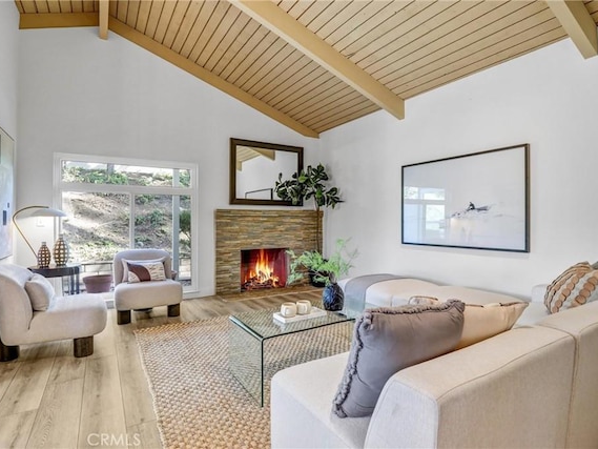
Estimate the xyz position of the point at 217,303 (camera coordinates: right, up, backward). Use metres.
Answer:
(-1.18, -1.14, -4.91)

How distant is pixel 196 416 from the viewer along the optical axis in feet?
6.85

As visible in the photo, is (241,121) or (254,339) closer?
(254,339)

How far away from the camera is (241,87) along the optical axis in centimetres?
557

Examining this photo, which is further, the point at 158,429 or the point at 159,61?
the point at 159,61

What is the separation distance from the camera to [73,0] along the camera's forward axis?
166 inches

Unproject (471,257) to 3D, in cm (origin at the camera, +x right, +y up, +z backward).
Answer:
(202, -38, -402)

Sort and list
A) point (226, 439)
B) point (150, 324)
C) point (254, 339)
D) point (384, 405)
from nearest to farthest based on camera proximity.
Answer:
point (384, 405), point (226, 439), point (254, 339), point (150, 324)

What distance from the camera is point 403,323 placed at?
1.18 meters

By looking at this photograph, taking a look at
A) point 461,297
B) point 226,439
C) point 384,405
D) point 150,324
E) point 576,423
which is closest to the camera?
point 384,405

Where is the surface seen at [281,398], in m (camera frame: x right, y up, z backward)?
(-0.08, -0.78, -1.53)

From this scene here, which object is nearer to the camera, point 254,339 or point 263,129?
point 254,339

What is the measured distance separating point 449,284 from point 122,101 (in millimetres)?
5055

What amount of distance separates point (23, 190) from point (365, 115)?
190 inches

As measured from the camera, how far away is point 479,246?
12.8ft

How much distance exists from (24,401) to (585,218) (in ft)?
15.3

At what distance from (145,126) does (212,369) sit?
373 cm

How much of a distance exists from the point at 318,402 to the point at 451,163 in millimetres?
3609

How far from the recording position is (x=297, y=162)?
6.27 m

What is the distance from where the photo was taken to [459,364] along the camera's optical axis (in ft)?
3.75

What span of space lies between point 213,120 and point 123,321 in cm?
325

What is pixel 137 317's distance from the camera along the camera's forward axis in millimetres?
4123

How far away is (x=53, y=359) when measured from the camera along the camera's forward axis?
2909 mm
